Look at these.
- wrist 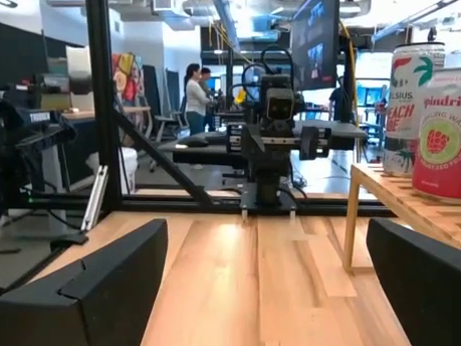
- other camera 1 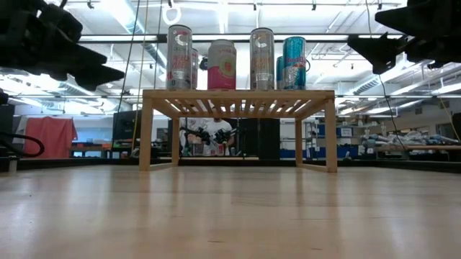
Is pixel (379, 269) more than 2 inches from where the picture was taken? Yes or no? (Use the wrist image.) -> yes
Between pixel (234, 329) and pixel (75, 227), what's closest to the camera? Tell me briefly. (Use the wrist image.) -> Comparing pixel (234, 329) with pixel (75, 227), the nearer to the camera is pixel (234, 329).
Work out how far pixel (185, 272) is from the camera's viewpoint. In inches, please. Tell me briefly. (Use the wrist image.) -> The camera sees pixel (185, 272) at a depth of 19.8 inches.
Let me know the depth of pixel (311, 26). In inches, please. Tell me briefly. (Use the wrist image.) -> The distance between the lens and pixel (311, 26) is 49.8 inches.
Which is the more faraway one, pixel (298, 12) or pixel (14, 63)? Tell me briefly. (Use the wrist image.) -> Given pixel (298, 12) and pixel (14, 63), the farther one from the lens is pixel (14, 63).
